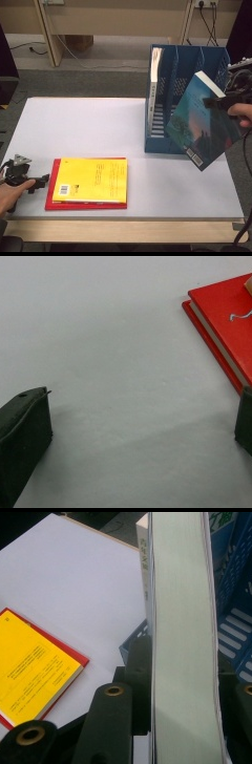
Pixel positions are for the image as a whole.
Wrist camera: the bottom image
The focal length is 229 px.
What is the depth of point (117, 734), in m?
0.054
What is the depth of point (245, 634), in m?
0.463
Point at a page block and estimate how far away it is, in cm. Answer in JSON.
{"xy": [182, 642], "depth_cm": 7.5}
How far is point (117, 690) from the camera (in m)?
0.075
